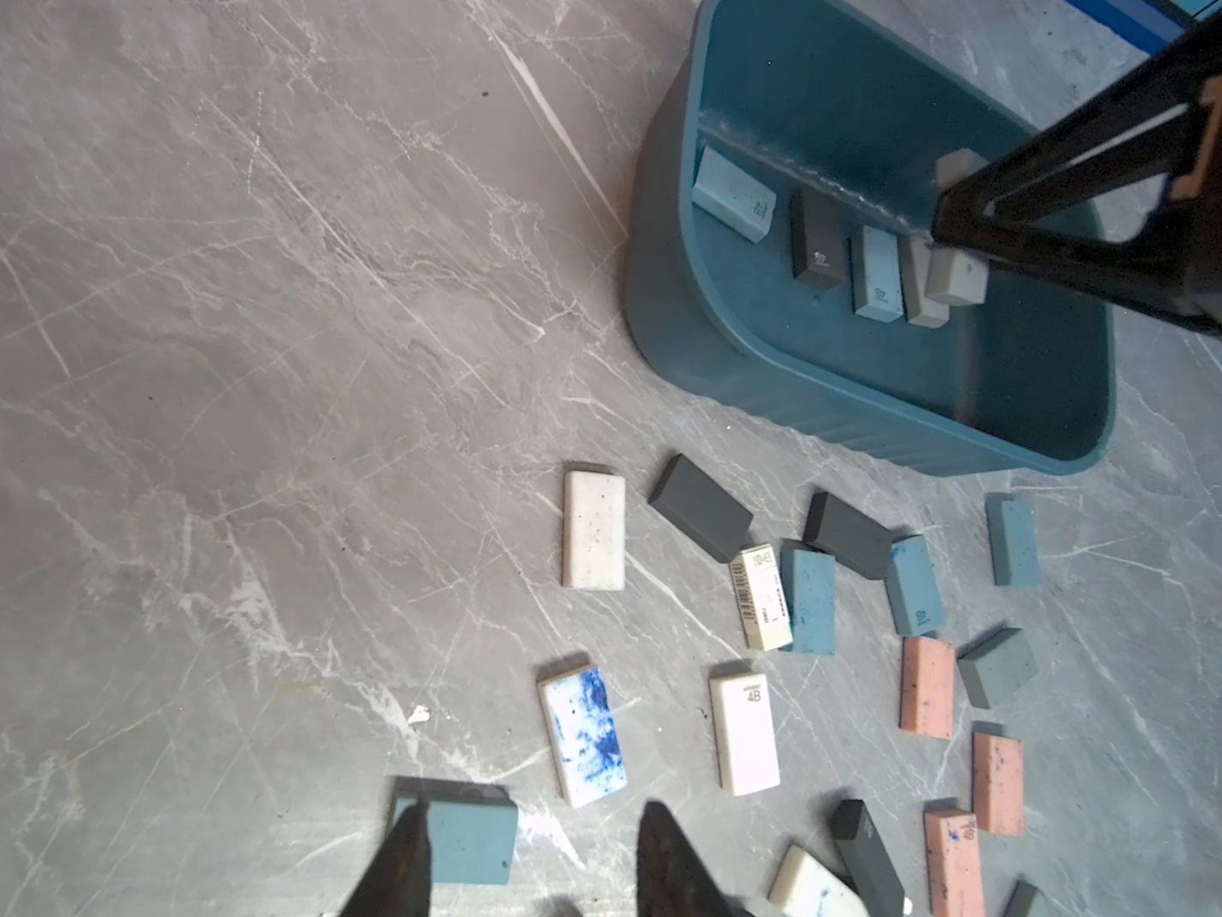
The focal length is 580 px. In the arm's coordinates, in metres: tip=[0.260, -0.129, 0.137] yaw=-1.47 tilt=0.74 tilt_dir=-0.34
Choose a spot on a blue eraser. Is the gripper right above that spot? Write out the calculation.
Blue eraser: at (472, 845)
Where the gripper would land: (413, 719)
Offset right in the picture: about 0.021 m
Offset up in the picture: about -0.039 m
Picture right, in the arm's axes = (cos(yaw), sin(yaw)) = (cos(-1.47), sin(-1.47)) = (0.101, -0.995)
Picture up, in the arm's axes = (-sin(yaw), cos(yaw)) = (0.995, 0.101)
Move = offset right * picture right + offset up * picture up = 0.021 * (0.101, -0.995) + (-0.039) * (0.995, 0.101) = (-0.037, -0.025) m
New position = tip + move = (0.260, -0.129) + (-0.037, -0.025) = (0.223, -0.154) m
Length of the move = sqrt((-0.037)^2 + (-0.025)^2) = 0.045 m
Lined up (within 0.02 m)? 0.045 >= 0.02, so no
